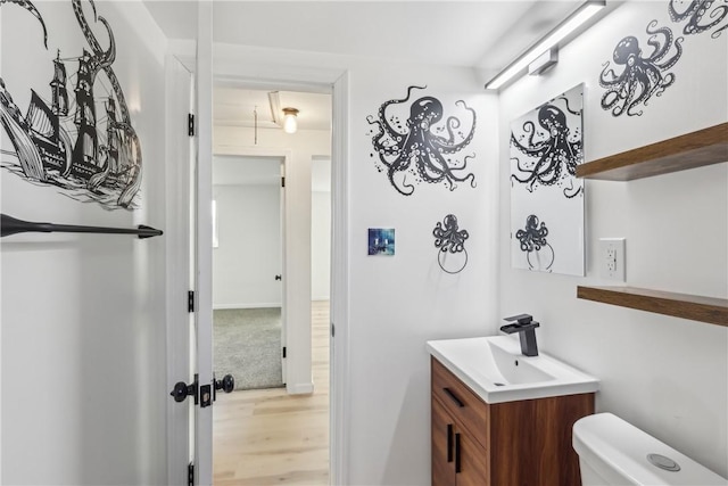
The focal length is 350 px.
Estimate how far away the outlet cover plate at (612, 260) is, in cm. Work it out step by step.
Edges: (612, 237), (612, 281)
Actual span ~ 15.1 cm
Span in pixels = 281 - 237 = 44 px
Depth = focal length * actual span / span in pixels = 350 * 15.1 / 44 = 120.1 cm
